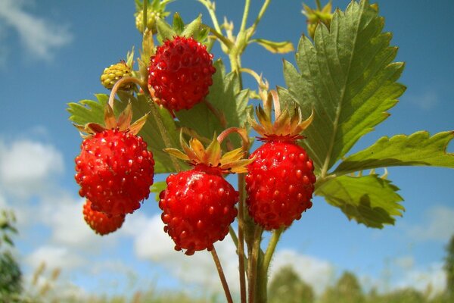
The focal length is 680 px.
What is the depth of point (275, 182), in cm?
10.7
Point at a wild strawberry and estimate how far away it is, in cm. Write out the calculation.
Pixel: (279, 172)
Opposite edges: (276, 95), (276, 228)
Apparent size = 228 - 95 = 133 px
True size ~ 2.1 cm
Distance = focal length * true size / apparent size = 680 * 2.1 / 133 = 10.7 cm
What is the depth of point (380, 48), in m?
0.12
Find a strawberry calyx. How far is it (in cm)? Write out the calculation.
Pixel: (211, 157)
Opposite edges: (165, 148), (249, 163)
Apparent size = sqrt((249 - 165)**2 + (163 - 148)**2) = 85 px
True size ~ 1.4 cm
Distance = focal length * true size / apparent size = 680 * 1.4 / 85 = 11.2 cm
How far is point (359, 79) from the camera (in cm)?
12.5
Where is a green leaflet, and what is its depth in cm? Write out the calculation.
Pixel: (138, 111)
Opposite edges: (69, 103), (178, 146)
Apparent size = sqrt((178 - 69)**2 + (146 - 103)**2) = 117 px
True size ~ 2.3 cm
Distance = focal length * true size / apparent size = 680 * 2.3 / 117 = 13.4 cm
